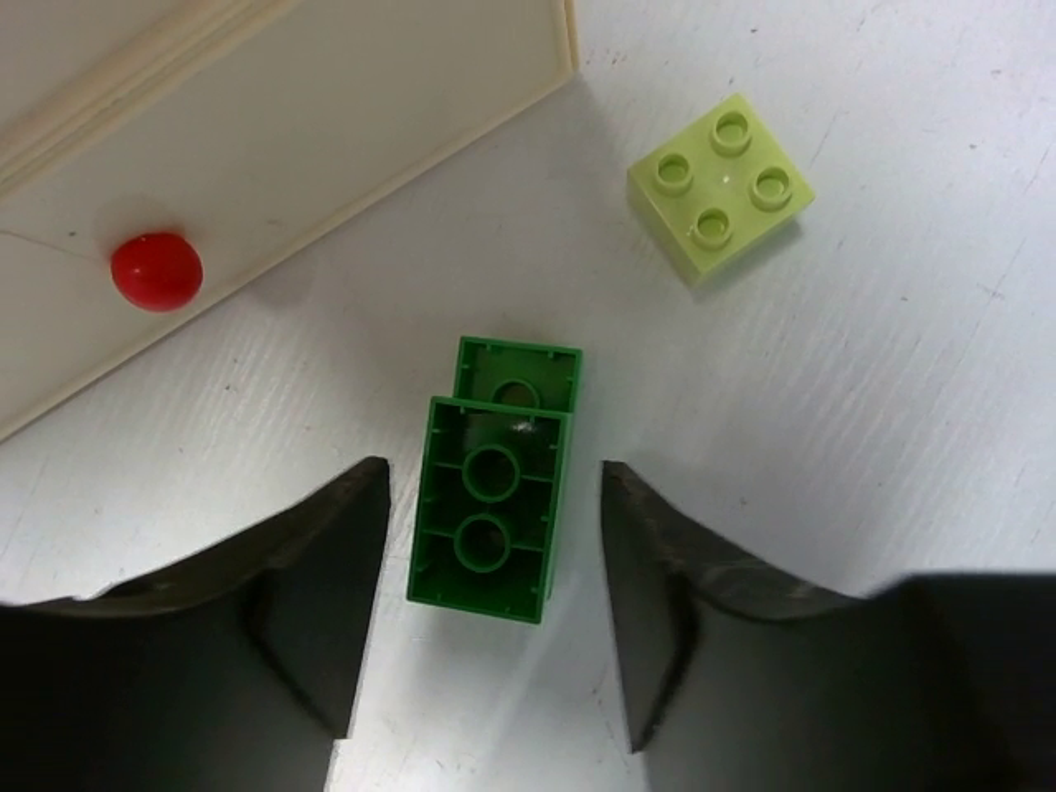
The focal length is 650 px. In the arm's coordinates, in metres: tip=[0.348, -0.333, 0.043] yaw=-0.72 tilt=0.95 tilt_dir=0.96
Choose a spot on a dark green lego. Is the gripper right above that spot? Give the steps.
Dark green lego: pixel (490, 504)
Going straight down, the gripper lands at: (492, 475)
Error right in the image ≈ 0.000 m
Error up in the image ≈ -0.007 m
Image right, in the arm's axes = (cos(yaw), sin(yaw)) = (cos(-0.72), sin(-0.72)) = (0.752, -0.659)
Image up, in the arm's axes = (-sin(yaw), cos(yaw)) = (0.659, 0.752)
Move = error right * image right + error up * image up = 0.000 * (0.752, -0.659) + (-0.007) * (0.659, 0.752) = (-0.005, -0.005) m
Target = tip + move = (0.348, -0.333) + (-0.005, -0.005) = (0.343, -0.338) m
Distance to move = sqrt((-0.005)^2 + (-0.005)^2) = 0.007 m
Lined up (within 0.02 m)? 0.007 < 0.02, so yes
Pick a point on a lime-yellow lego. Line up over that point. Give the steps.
Lime-yellow lego: pixel (721, 185)
Going straight down, the gripper lands at: (492, 475)
Error right in the image ≈ 0.053 m
Error up in the image ≈ 0.068 m
Image right, in the arm's axes = (cos(yaw), sin(yaw)) = (cos(-0.72), sin(-0.72)) = (0.752, -0.659)
Image up, in the arm's axes = (-sin(yaw), cos(yaw)) = (0.659, 0.752)
Move = error right * image right + error up * image up = 0.053 * (0.752, -0.659) + 0.068 * (0.659, 0.752) = (0.085, 0.016) m
Target = tip + move = (0.348, -0.333) + (0.085, 0.016) = (0.433, -0.317) m
Distance to move = sqrt(0.085^2 + 0.016^2) = 0.086 m
Lined up to begin with (within 0.02 m)? 0.086 >= 0.02, so no
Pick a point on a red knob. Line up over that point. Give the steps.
Red knob: pixel (157, 269)
Going straight down, the gripper lands at: (492, 475)
Error right in the image ≈ -0.075 m
Error up in the image ≈ 0.046 m
Image right, in the arm's axes = (cos(yaw), sin(yaw)) = (cos(-0.72), sin(-0.72)) = (0.752, -0.659)
Image up, in the arm's axes = (-sin(yaw), cos(yaw)) = (0.659, 0.752)
Move = error right * image right + error up * image up = -0.075 * (0.752, -0.659) + 0.046 * (0.659, 0.752) = (-0.026, 0.084) m
Target = tip + move = (0.348, -0.333) + (-0.026, 0.084) = (0.322, -0.249) m
Distance to move = sqrt((-0.026)^2 + 0.084^2) = 0.088 m
Lined up to begin with (within 0.02 m)? 0.088 >= 0.02, so no
